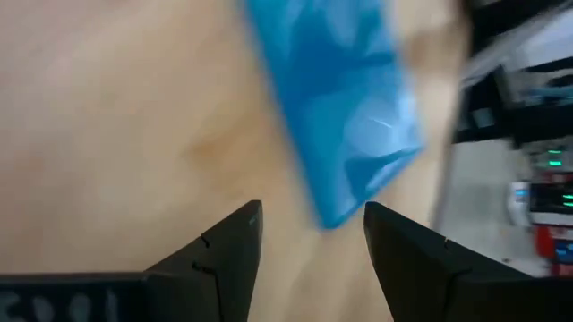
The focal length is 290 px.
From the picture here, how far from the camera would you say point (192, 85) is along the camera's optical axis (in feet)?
0.469

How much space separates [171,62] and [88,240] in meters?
0.084

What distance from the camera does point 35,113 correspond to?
101mm

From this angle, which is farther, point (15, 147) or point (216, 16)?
point (216, 16)

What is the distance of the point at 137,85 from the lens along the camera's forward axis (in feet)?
0.410

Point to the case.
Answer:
(345, 99)

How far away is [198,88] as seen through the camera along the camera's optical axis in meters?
0.145

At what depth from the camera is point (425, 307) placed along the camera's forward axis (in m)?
0.068

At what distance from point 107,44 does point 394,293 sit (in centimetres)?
14.1

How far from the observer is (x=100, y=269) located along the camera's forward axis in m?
0.109

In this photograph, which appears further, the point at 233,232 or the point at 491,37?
the point at 491,37

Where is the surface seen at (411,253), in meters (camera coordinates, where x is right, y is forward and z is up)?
(0.031, 0.073, -0.023)

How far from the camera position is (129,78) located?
0.123 meters

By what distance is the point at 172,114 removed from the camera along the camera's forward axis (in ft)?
0.441

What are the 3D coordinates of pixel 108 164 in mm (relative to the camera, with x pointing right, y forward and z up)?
(-72, 115, 0)

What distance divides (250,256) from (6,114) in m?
0.094

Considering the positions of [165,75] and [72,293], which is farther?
[165,75]

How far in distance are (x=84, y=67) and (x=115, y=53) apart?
14 millimetres
